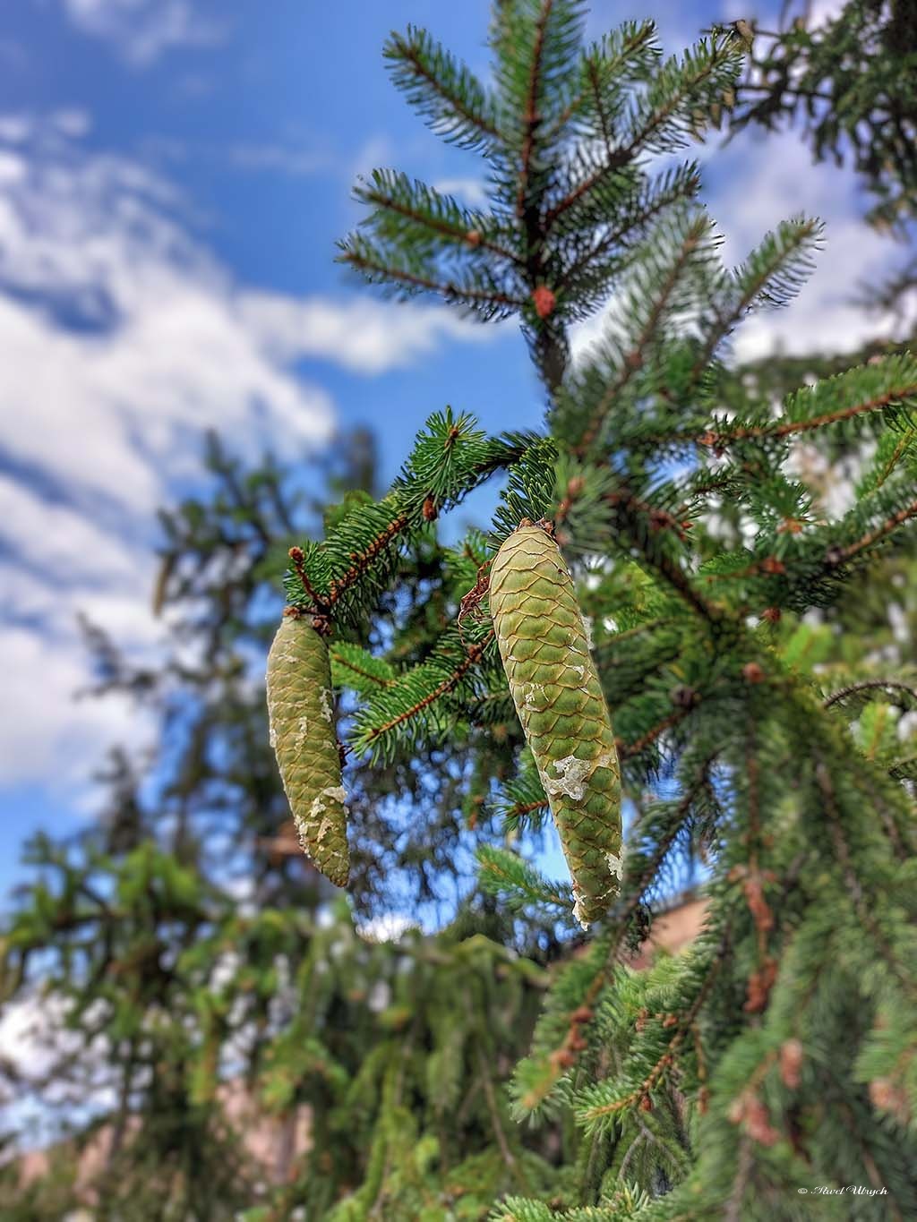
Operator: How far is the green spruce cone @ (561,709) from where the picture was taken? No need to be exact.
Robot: 36 centimeters
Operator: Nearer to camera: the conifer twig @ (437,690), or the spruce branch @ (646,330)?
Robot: the spruce branch
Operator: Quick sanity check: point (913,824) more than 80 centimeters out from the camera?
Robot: nope
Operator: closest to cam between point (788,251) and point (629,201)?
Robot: point (788,251)
